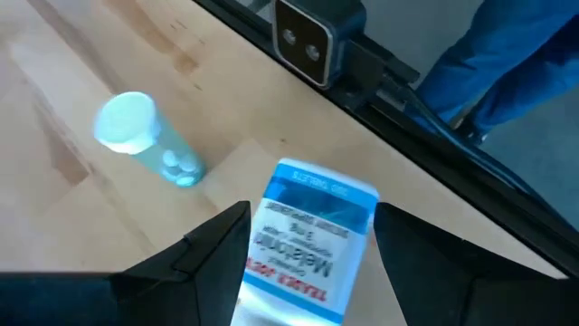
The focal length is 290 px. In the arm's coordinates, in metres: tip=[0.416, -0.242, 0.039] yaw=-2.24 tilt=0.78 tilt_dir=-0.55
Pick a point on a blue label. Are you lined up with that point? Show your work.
Blue label: at (308, 237)
Where the gripper would land if lowered vertically: (319, 223)
Gap right in the image ~ -0.004 m
Gap up in the image ~ -0.006 m
Image right, in the arm's axes = (cos(yaw), sin(yaw)) = (cos(-2.24), sin(-2.24)) = (-0.620, -0.784)
Image up, in the arm's axes = (-sin(yaw), cos(yaw)) = (0.784, -0.620)
Move = gap right * image right + gap up * image up = -0.004 * (-0.620, -0.784) + (-0.006) * (0.784, -0.620) = (-0.002, 0.007) m
Target = tip + move = (0.416, -0.242) + (-0.002, 0.007) = (0.414, -0.235) m
Distance to move = sqrt((-0.002)**2 + 0.007**2) = 0.007 m
Lined up (within 0.02 m)? 0.007 < 0.02, so yes
